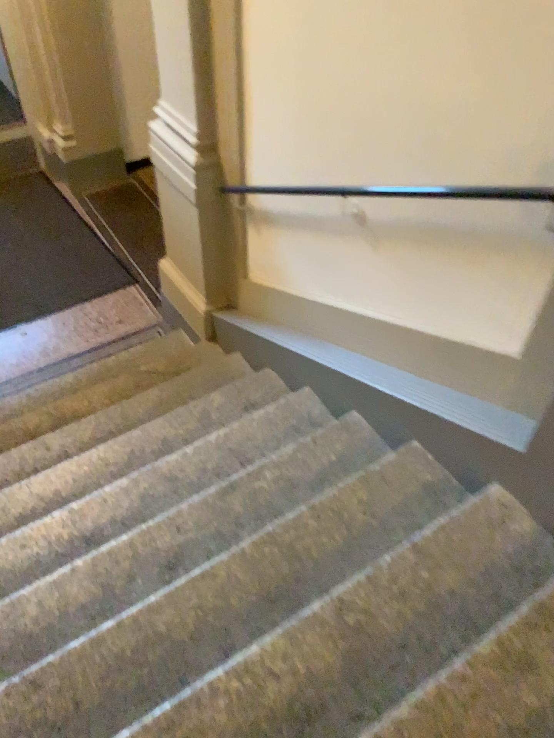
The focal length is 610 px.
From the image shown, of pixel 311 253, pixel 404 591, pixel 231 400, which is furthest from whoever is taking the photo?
pixel 231 400

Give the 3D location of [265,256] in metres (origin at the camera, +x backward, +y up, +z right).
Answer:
(-3.06, 0.53, -0.05)

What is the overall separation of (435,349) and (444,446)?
348mm

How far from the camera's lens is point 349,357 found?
2.56m

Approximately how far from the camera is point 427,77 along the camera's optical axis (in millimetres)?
1729

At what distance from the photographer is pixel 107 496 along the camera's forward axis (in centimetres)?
243

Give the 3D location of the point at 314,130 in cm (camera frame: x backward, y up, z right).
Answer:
(-229, 87, 15)

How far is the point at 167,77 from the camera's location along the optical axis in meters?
2.95

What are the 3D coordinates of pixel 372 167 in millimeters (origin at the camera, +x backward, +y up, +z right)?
(-2084, 666, 331)

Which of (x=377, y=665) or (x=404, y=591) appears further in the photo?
(x=404, y=591)

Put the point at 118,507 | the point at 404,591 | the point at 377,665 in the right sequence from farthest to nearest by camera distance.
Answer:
the point at 118,507 → the point at 404,591 → the point at 377,665

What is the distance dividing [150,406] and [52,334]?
4.47 feet

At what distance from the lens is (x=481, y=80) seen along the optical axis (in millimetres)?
1585

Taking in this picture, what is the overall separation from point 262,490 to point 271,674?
776mm

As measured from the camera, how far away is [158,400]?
318 cm

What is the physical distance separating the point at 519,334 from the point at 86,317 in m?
3.20

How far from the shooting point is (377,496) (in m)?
2.04

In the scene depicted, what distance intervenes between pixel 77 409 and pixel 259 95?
1851mm

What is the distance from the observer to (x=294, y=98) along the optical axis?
7.60 ft

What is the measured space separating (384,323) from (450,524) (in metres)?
0.84

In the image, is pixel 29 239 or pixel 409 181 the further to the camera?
pixel 29 239

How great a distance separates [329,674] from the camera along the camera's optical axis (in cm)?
151

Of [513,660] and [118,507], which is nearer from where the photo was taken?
[513,660]
